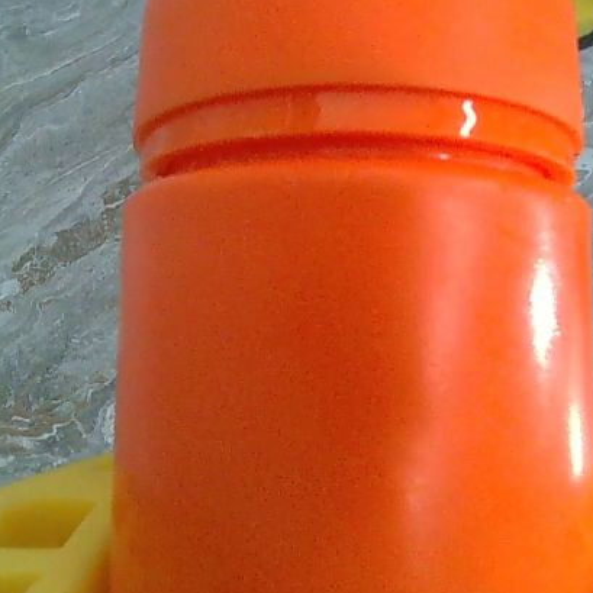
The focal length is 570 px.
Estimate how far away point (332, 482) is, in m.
0.049
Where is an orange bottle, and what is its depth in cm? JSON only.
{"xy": [357, 400], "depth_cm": 4.9}
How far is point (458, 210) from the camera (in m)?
0.051
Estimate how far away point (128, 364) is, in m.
0.059
